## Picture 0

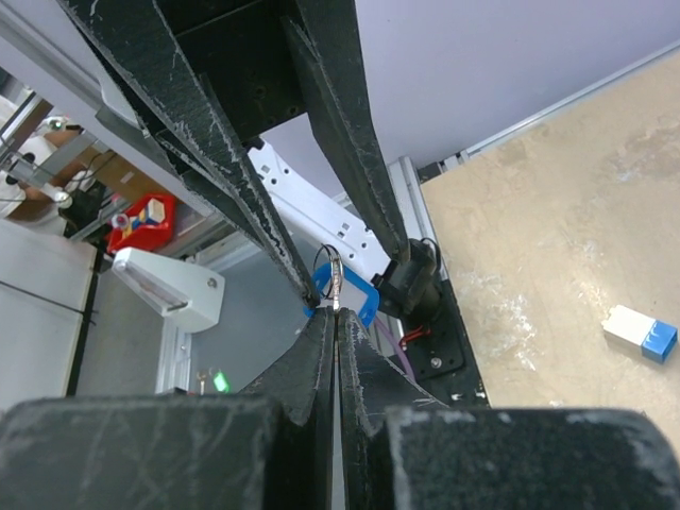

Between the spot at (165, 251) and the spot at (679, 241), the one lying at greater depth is the spot at (165, 251).
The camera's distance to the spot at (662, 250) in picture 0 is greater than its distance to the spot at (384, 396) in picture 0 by 44 cm.
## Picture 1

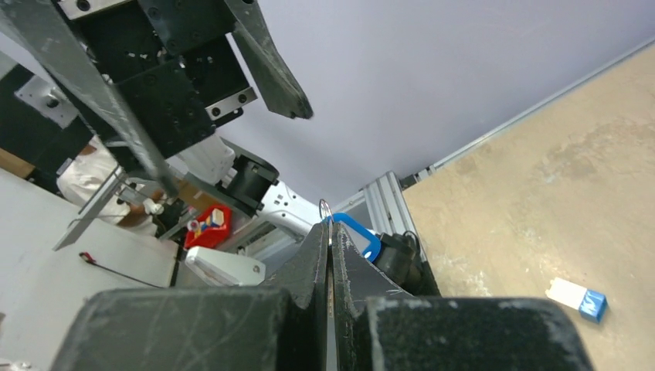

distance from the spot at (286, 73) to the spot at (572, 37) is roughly 72 cm
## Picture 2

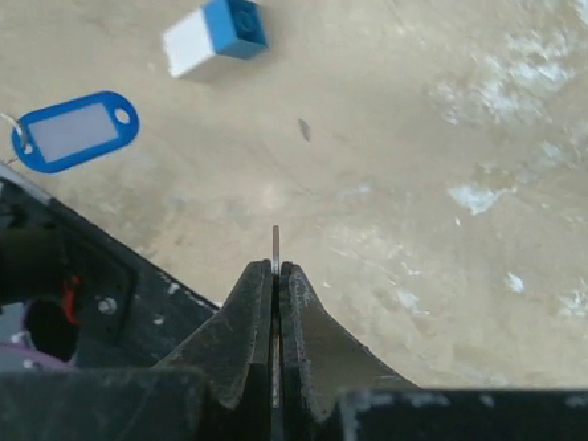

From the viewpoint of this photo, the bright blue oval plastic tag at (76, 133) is 20 cm away.
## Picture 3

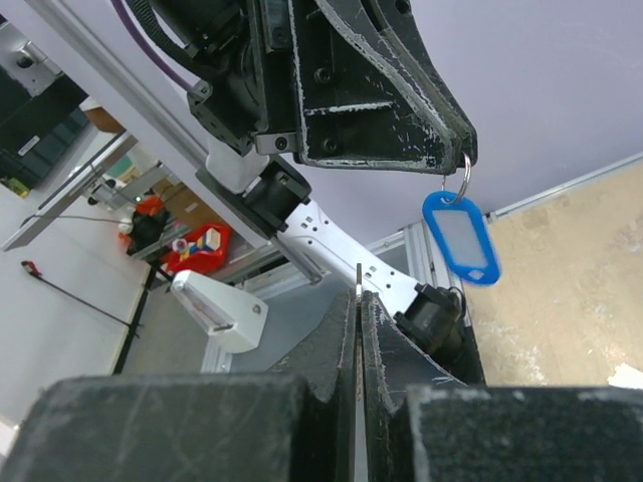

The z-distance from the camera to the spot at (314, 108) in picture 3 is 19 cm.
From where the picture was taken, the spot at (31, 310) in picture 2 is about 54 cm away.
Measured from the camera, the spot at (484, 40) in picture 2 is 29 cm away.
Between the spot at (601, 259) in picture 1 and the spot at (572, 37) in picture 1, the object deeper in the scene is the spot at (572, 37) in picture 1.
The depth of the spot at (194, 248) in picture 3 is 128 cm.
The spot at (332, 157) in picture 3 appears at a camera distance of 20 cm.
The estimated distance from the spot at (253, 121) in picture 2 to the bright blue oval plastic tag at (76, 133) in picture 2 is 19 cm.
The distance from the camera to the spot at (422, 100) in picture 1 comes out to 71 cm.
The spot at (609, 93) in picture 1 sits 61 cm from the camera.
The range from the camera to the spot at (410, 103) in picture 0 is 74 cm.
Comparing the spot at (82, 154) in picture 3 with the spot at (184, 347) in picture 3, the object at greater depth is the spot at (82, 154) in picture 3.
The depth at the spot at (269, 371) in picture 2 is 8 cm.
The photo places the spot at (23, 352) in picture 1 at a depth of 186 cm.
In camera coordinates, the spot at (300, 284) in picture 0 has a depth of 14 cm.
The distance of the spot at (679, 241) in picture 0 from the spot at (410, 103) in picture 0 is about 42 cm.
